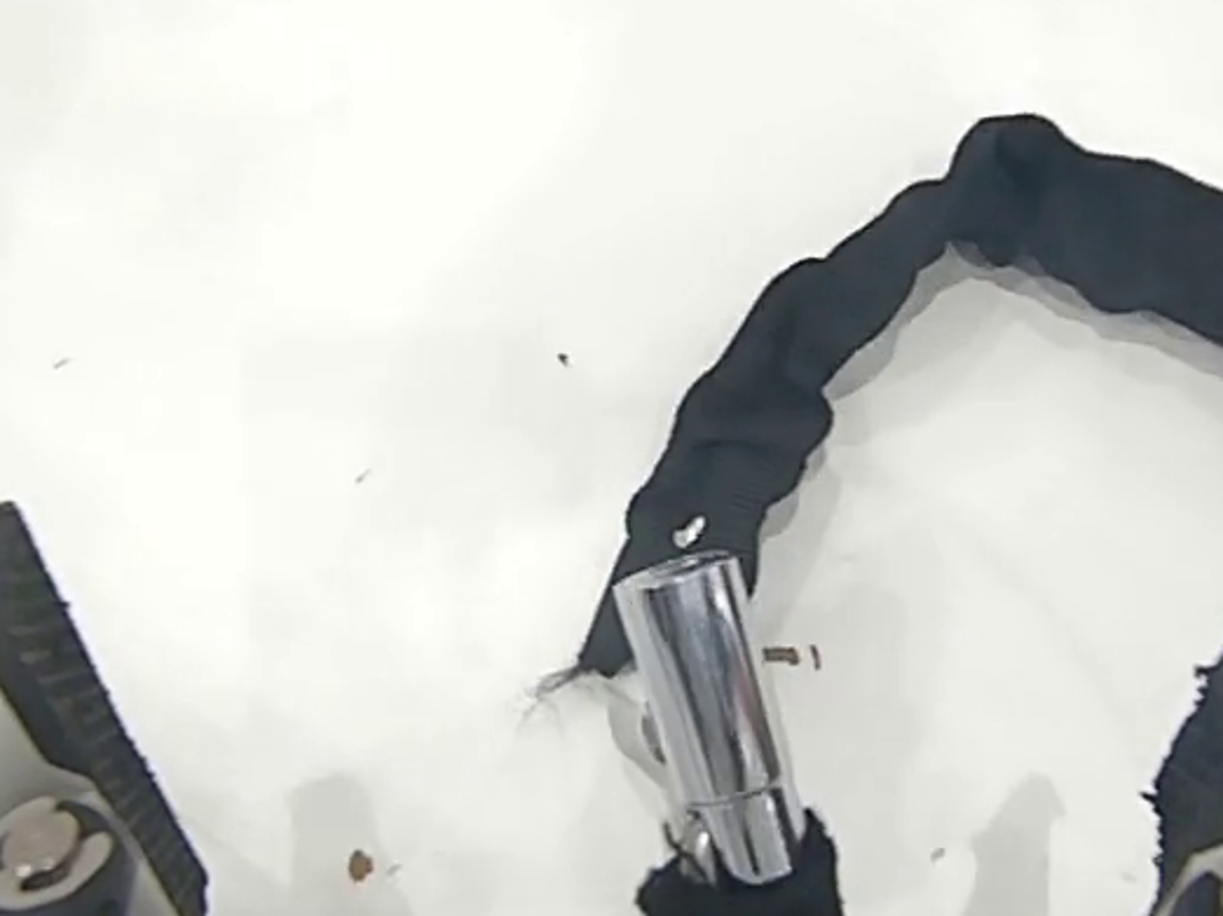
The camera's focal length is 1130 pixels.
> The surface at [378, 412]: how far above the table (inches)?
0.0
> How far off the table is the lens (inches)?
7.7
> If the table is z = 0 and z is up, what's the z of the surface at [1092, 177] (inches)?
0.9
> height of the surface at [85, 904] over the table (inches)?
4.5
